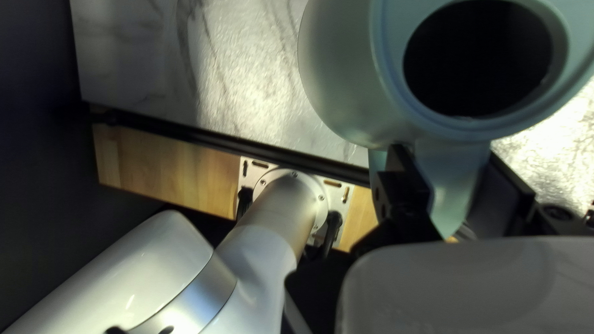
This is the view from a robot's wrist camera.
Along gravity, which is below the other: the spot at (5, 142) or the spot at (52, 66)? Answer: The spot at (52, 66)
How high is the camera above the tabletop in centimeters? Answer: 45.5 centimetres
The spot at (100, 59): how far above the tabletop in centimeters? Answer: 0.0 centimetres
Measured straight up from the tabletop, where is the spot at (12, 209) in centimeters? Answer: 13.4 centimetres
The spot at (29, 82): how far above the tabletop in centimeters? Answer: 6.2 centimetres
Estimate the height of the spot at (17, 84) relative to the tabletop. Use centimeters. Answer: 7.9 centimetres
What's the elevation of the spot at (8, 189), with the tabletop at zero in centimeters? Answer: 13.2 centimetres
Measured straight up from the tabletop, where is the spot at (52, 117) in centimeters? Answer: 3.8 centimetres
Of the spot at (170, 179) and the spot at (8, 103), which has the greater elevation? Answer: The spot at (8, 103)
